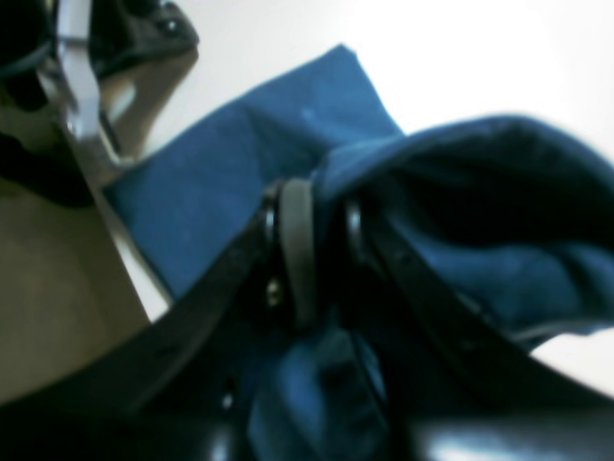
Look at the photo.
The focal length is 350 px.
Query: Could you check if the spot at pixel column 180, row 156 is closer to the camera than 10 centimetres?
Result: No
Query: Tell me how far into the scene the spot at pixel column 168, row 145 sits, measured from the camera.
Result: 22.1 centimetres
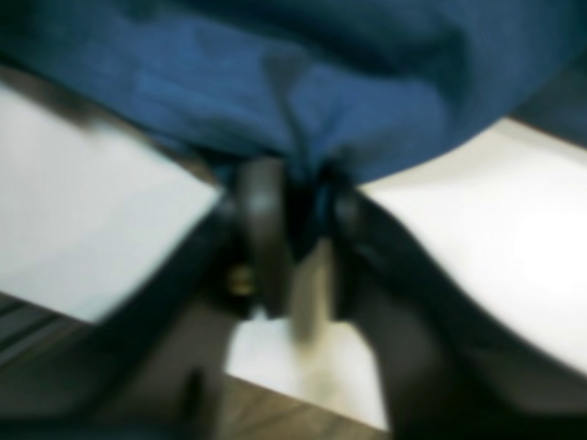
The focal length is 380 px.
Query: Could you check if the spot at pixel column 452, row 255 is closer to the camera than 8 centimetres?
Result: No
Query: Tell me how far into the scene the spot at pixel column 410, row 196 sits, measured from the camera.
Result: 10.9 centimetres
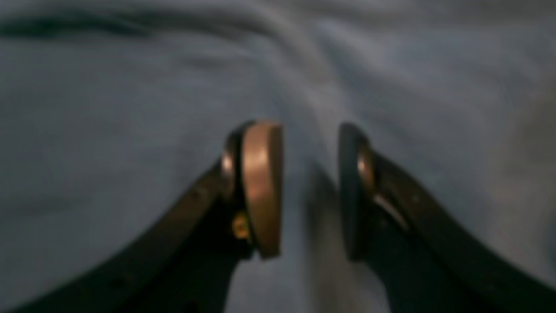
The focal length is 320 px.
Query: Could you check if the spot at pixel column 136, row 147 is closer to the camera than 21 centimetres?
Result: Yes
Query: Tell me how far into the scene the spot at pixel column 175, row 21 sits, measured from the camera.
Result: 16.0 centimetres
